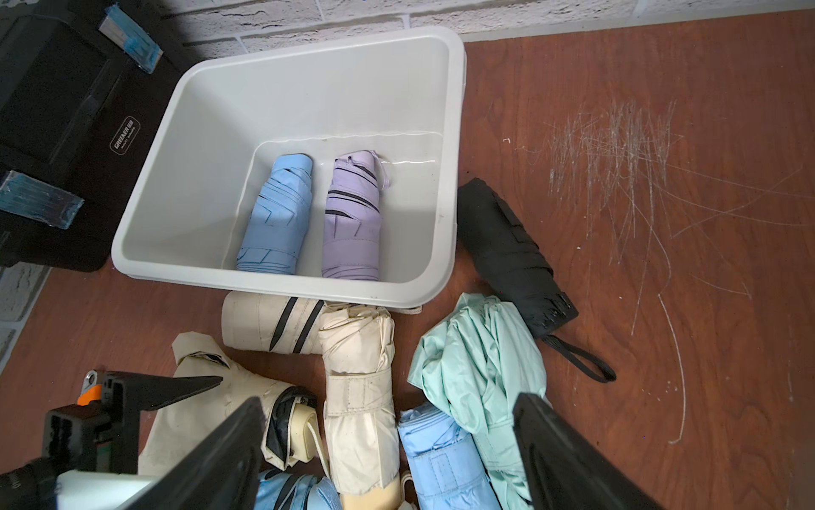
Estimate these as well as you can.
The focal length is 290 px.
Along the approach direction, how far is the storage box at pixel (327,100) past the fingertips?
283 mm
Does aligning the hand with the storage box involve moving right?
nope
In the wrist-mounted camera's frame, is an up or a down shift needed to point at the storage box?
up
